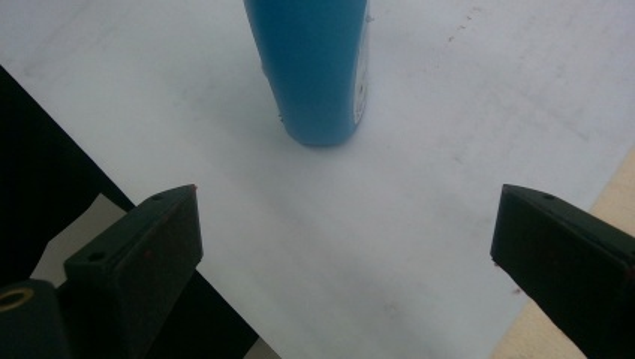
1. Looking at this photo, what's the depth of the spot at pixel column 394, row 340?
218 mm
2. the depth at the spot at pixel column 271, row 225?
256 mm
3. depth from camera for the spot at pixel column 569, row 234
71 mm
